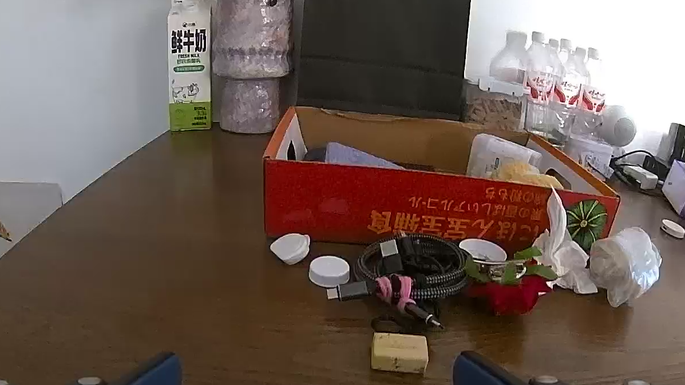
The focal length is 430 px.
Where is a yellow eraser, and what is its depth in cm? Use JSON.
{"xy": [399, 353], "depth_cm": 23.3}
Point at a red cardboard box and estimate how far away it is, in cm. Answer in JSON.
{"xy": [436, 210], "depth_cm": 34.0}
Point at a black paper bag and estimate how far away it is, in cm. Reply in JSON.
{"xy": [385, 33], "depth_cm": 58.1}
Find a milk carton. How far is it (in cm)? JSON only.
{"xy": [190, 64], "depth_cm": 63.5}
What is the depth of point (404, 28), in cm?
57.3
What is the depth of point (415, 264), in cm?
31.3
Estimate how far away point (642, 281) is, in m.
0.27
